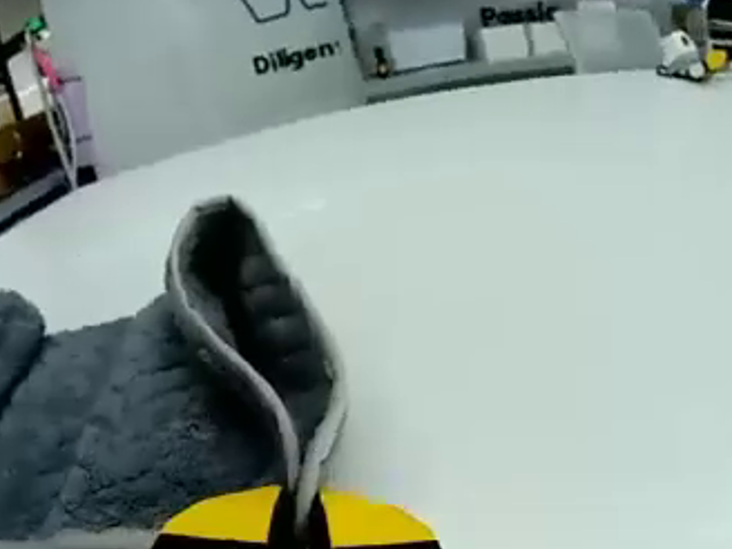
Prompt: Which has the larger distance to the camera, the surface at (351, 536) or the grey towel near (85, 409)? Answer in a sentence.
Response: That would be the grey towel near (85, 409).

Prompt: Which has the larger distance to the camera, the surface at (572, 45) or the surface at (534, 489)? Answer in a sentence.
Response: That would be the surface at (572, 45).

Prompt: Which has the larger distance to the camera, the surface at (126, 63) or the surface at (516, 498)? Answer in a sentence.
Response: That would be the surface at (126, 63).

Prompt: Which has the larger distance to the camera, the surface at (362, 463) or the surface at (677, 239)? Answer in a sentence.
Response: That would be the surface at (677, 239).

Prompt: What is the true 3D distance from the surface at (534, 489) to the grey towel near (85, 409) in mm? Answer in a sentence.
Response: The distance is about 189 mm.

